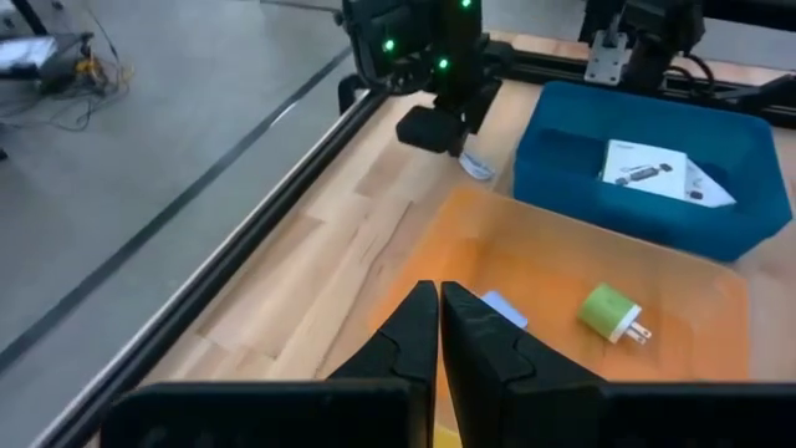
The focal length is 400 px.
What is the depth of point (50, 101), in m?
2.47
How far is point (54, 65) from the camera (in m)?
2.45
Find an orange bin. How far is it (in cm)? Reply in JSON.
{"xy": [697, 276], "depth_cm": 33.7}
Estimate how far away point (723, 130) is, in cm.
47.9
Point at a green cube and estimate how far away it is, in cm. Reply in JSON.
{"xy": [611, 310], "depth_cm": 34.0}
